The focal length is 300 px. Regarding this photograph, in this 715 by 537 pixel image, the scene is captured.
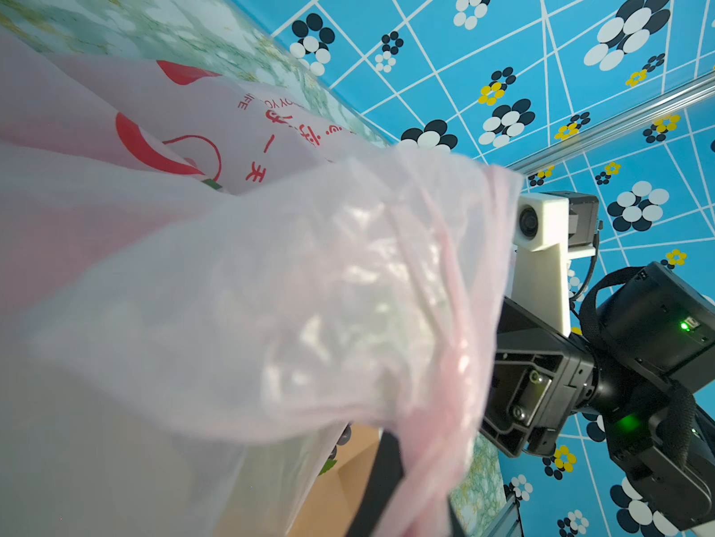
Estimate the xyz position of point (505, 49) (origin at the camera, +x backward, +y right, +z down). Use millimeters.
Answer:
(-489, 267, -371)

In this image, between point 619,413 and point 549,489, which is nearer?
point 619,413

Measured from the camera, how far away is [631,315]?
186 mm

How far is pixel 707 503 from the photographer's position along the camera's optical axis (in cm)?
16.8

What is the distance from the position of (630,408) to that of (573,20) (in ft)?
1.871

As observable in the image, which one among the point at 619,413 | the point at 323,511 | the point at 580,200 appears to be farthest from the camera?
the point at 323,511

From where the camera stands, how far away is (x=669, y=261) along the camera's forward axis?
53.6 cm

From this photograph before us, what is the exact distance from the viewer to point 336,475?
32.6cm

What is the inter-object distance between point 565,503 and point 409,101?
0.864m

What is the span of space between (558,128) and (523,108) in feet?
0.433

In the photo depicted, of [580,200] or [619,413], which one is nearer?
[580,200]

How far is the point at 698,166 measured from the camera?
520 mm

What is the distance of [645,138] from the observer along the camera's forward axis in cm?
59.1

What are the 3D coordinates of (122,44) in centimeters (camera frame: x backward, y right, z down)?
(-30.0, -21.2, -19.2)

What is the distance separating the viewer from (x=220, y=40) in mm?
380

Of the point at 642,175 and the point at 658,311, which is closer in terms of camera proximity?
the point at 658,311

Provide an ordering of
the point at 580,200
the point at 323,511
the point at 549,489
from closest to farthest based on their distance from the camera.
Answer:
1. the point at 580,200
2. the point at 323,511
3. the point at 549,489

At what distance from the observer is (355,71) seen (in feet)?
1.746

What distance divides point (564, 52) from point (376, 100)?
363 mm

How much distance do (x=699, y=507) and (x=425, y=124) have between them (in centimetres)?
65.8

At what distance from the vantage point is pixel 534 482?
0.658 metres

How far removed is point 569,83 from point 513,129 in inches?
5.38

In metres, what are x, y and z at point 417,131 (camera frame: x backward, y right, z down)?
(-0.664, 0.143, -0.297)
